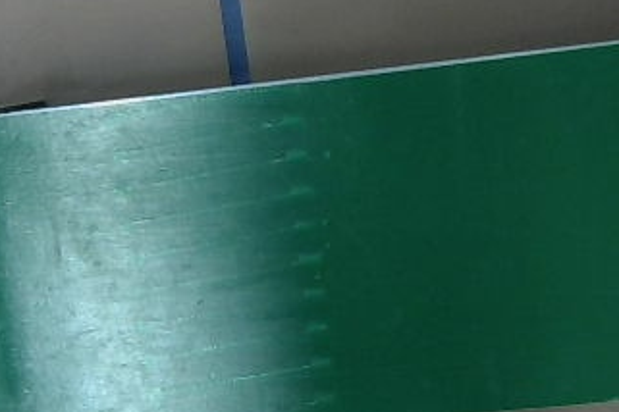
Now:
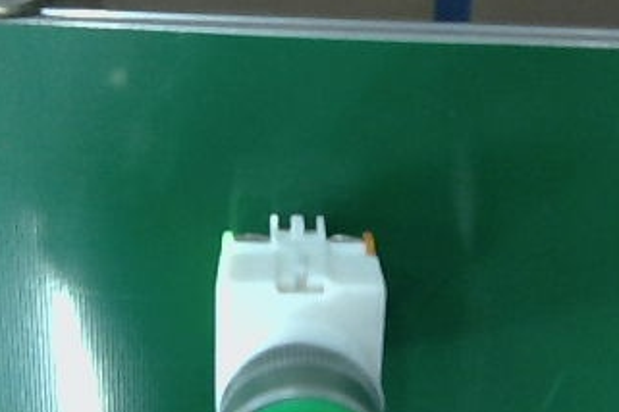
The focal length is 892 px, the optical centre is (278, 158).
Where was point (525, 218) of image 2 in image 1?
[259, 176]
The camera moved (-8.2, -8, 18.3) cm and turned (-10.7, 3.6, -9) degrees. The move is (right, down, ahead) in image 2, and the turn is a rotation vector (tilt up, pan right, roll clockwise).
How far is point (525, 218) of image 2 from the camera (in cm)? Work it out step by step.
In image 1: (259, 176)
Lens distortion: small
With the camera's turn undone = (259, 176) rotated by (10.7, -3.6, 9) degrees = (213, 1)
Parallax in x = 213 - 525 = -312 px
Pixels from centre = 213 - 278 = -65 px
Depth = (focal length * move right - pixels from centre * move ahead) / parallax = (892 * (-8.2) - (-65) * 18.3) / (-312) = (-7314.4 - (-1189.5)) / (-312) = -6124.9 / (-312) = 19.6 cm
